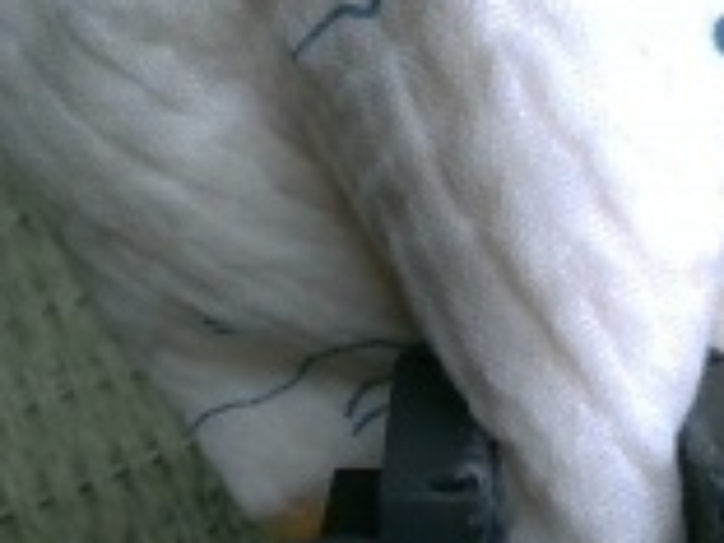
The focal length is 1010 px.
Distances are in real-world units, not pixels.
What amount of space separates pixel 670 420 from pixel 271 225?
0.04m

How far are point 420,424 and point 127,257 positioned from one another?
0.04m

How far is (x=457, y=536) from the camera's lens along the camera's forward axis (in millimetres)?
76

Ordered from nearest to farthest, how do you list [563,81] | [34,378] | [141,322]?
[563,81] < [141,322] < [34,378]

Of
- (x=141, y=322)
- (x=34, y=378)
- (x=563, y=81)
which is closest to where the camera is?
(x=563, y=81)

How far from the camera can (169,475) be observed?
0.888ft

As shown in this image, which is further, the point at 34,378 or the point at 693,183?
the point at 34,378

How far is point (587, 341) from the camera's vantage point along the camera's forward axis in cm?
8.0

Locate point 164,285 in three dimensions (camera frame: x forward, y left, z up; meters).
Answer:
(0.103, 0.019, -0.002)

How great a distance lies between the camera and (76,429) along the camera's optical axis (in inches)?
10.58

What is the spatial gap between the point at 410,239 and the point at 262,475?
0.04 m

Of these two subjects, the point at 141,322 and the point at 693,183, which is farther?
the point at 141,322

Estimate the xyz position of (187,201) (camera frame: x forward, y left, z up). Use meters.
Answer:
(0.096, 0.016, 0.006)

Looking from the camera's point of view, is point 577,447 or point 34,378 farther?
point 34,378

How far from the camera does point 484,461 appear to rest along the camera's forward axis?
0.268 feet

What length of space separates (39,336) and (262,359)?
183 mm

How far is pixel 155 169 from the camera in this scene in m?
0.10

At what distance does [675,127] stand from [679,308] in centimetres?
1.5

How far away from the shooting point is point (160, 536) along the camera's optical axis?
26.3cm

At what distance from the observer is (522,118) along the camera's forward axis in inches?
3.11

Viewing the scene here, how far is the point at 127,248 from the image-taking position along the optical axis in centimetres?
10.1

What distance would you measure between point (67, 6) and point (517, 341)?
0.05 m

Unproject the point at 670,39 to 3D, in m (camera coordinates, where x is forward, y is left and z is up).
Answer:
(0.080, -0.025, 0.019)
